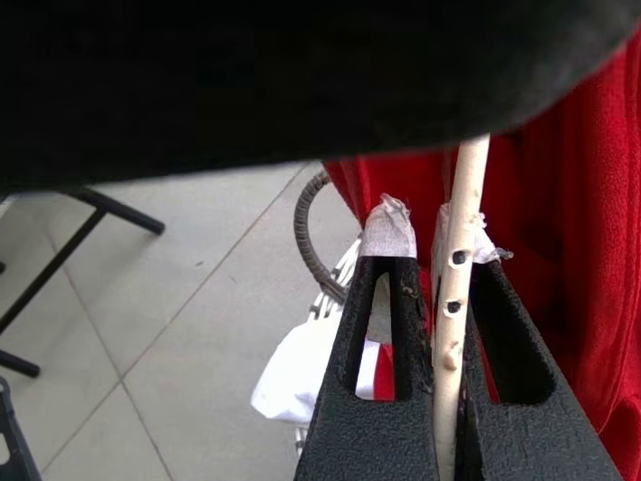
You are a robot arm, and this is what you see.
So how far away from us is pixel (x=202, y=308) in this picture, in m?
Estimated at 1.104 metres.
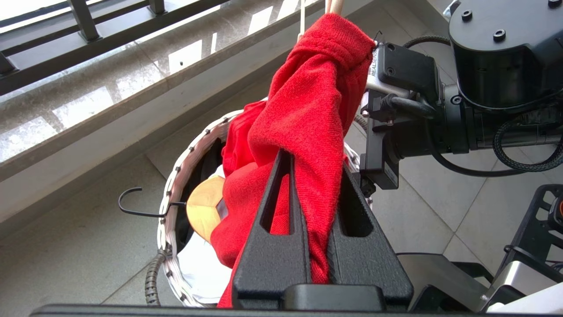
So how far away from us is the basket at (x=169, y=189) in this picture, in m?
Estimated at 0.435 metres.
